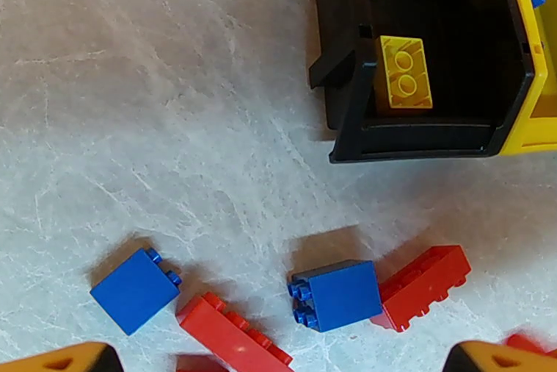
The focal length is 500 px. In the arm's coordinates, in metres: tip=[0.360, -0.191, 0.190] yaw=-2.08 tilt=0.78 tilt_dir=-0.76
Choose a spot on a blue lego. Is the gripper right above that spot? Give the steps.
Blue lego: pixel (137, 289)
Where the gripper would land: (171, 290)
Gap right in the picture ≈ -0.018 m
Gap up in the picture ≈ 0.000 m
Picture right, in the arm's axes = (cos(yaw), sin(yaw)) = (cos(-2.08), sin(-2.08)) = (-0.487, -0.873)
Picture up, in the arm's axes = (-sin(yaw), cos(yaw)) = (0.873, -0.487)
Move = gap right · picture right + gap up · picture up = -0.018 · (-0.487, -0.873) + 0.000 · (0.873, -0.487) = (0.009, 0.016) m
New position = tip + move = (0.360, -0.191) + (0.009, 0.016) = (0.369, -0.175) m
Distance to move = √(0.009² + 0.016²) = 0.018 m
Lined up (within 0.02 m)? 0.018 < 0.02, so yes
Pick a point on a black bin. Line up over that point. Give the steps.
Black bin: pixel (457, 1)
Where the gripper would land: (171, 290)
Gap right in the picture ≈ 0.188 m
Gap up in the picture ≈ 0.186 m
Picture right, in the arm's axes = (cos(yaw), sin(yaw)) = (cos(-2.08), sin(-2.08)) = (-0.487, -0.873)
Picture up, in the arm's axes = (-sin(yaw), cos(yaw)) = (0.873, -0.487)
Move = gap right · picture right + gap up · picture up = 0.188 · (-0.487, -0.873) + 0.186 · (0.873, -0.487) = (0.071, -0.255) m
New position = tip + move = (0.360, -0.191) + (0.071, -0.255) = (0.431, -0.446) m
Distance to move = √(0.071² + (-0.255)²) = 0.265 m
Lined up before the move (within 0.02 m)? 0.265 ≥ 0.02, so no
